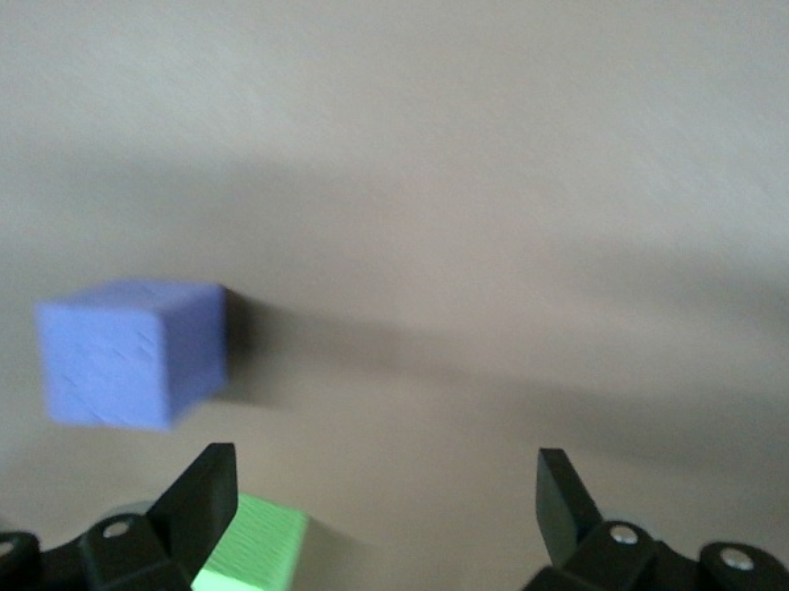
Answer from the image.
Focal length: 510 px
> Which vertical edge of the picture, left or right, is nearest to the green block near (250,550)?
left
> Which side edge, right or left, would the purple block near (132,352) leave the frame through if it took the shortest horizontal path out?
left
